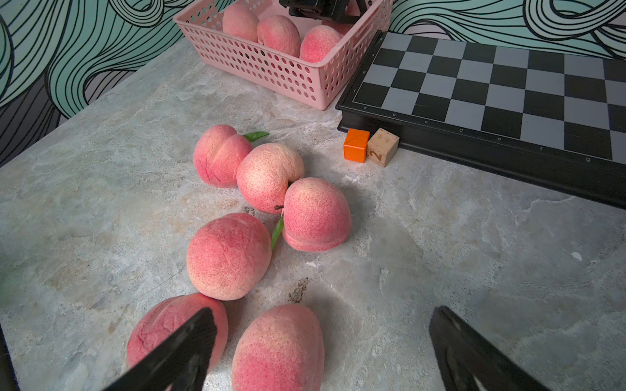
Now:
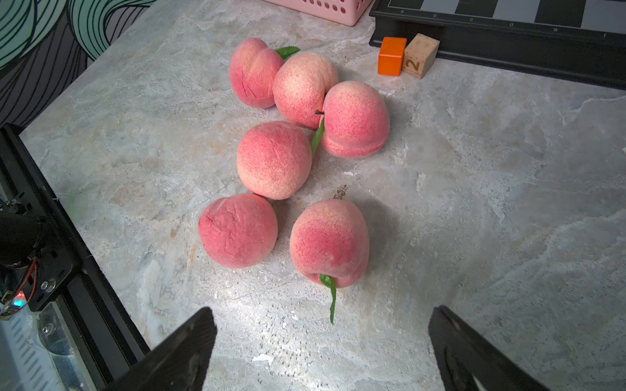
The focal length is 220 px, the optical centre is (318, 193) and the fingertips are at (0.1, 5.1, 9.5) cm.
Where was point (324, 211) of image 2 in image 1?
[269, 332]
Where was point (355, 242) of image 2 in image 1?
[300, 373]
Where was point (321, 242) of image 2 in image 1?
[260, 377]
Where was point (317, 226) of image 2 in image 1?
[258, 355]
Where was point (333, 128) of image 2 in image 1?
[290, 228]
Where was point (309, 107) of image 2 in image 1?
[270, 199]
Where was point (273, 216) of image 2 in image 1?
[223, 318]
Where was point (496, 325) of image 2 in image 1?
out of view
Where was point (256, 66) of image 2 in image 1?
[221, 153]
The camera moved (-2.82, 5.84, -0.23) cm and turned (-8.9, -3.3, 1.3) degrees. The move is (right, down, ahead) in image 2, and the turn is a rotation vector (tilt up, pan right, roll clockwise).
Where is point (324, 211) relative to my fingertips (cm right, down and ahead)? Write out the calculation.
In image 1: (269, 332)
Lens distortion: small, but non-square pixels can throw off triangulation
Depth by eye ≈ 19.5 cm
Right of the camera = (x - centre x) * depth / focal length = (324 - 318) * 19.5 / 220 = 0.5 cm
Down from the camera = (y - centre y) * depth / focal length = (211 - 193) * 19.5 / 220 = 1.6 cm
From the fingertips = (right, down, depth) - fingertips = (0.5, 1.6, 19.5) - (0.1, 5.1, 9.5) = (0.4, -3.5, 10.0) cm
Between the fingers? no
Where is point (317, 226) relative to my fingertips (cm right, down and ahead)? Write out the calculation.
In image 1: (258, 355)
Lens distortion: small, but non-square pixels can throw off triangulation
Depth by eye ≈ 18.5 cm
Right of the camera ≈ -0.1 cm
Down from the camera ≈ 2.6 cm
From the fingertips = (right, down, depth) - fingertips = (-0.1, 2.6, 18.5) - (0.1, 5.1, 9.5) = (-0.2, -2.5, 9.0) cm
Between the fingers? no
